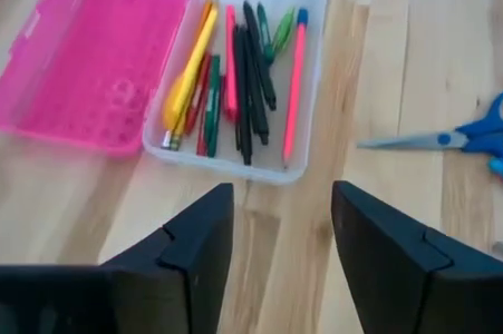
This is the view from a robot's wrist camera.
Query: If I rotate the picture 270 degrees clockwise, is the gripper below or above the scissors located at (489, 135)? Format: JSON
Result: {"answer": "below"}
Query: Which side of the frame, left or right, is free of the scissors located at (489, 135)? Format: JSON
Result: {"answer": "left"}
